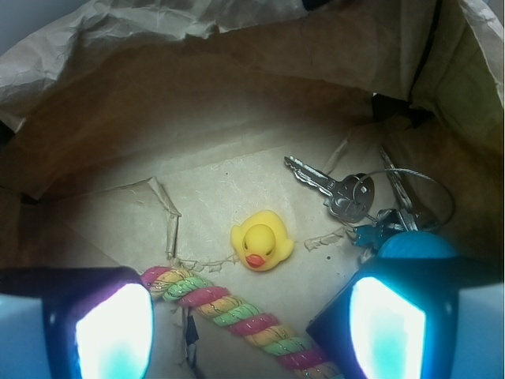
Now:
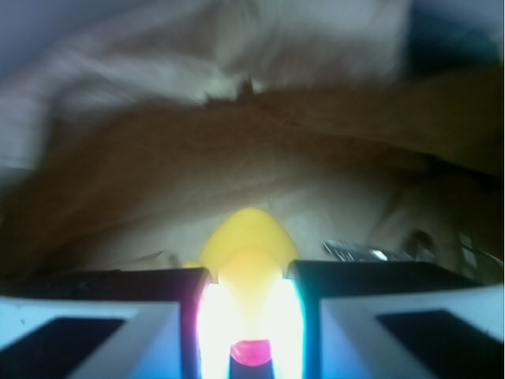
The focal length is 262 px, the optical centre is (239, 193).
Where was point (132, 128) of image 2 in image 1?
[130, 66]
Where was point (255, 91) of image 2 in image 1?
[220, 30]
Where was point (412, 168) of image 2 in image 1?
[361, 114]
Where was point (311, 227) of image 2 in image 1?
[276, 161]
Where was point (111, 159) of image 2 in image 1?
[113, 93]
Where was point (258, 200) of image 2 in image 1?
[233, 139]
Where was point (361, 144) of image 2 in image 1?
[319, 93]
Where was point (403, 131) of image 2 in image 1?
[334, 66]
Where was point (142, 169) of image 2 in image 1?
[137, 107]
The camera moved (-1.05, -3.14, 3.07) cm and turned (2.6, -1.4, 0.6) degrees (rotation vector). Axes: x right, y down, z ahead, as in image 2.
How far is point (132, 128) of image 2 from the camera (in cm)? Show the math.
Same point in image 1: (130, 66)
Lens distortion: small
Corrected for the turn = (130, 66) rotated by (-2.6, 1.4, -0.6) degrees = (138, 83)
Shift in y = 83 - 128 = -45 px
Pixels from centre = 83 - 193 = -110 px
Depth = (focal length * move down - pixels from centre * move ahead) / shift = (262 * (-3.14) - (-110) * 3.07) / (-45) = (-822.68 - (-337.7)) / (-45) = -484.98 / (-45) = 10.8 cm
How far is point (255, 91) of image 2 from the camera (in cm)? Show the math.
Same point in image 1: (220, 30)
Lens distortion: small
Corrected for the turn = (220, 30) rotated by (-2.6, 1.4, -0.6) degrees = (225, 46)
Shift in y = 46 - 91 = -45 px
Pixels from centre = 46 - 193 = -147 px
Depth = (focal length * move down - pixels from centre * move ahead) / shift = (262 * (-3.14) - (-147) * 3.07) / (-45) = (-822.68 - (-451.29)) / (-45) = -371.39 / (-45) = 8.3 cm
